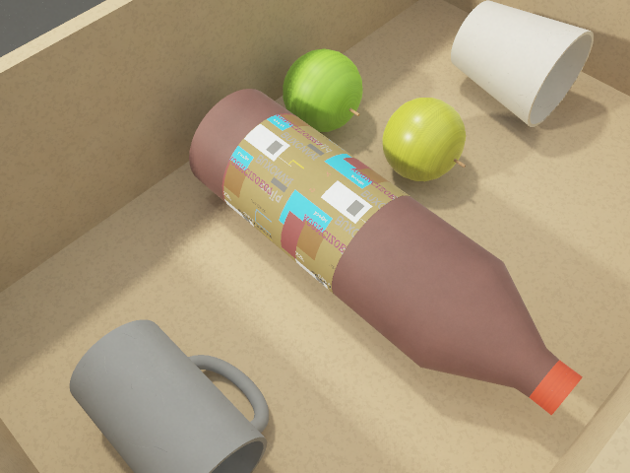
farther item, the cup located at (521, 58) vs the bottle located at (375, 247): the cup
depth to point (624, 112): 58 cm
point (181, 164) observed depth: 55 cm
estimated depth of the mug located at (167, 404): 35 cm
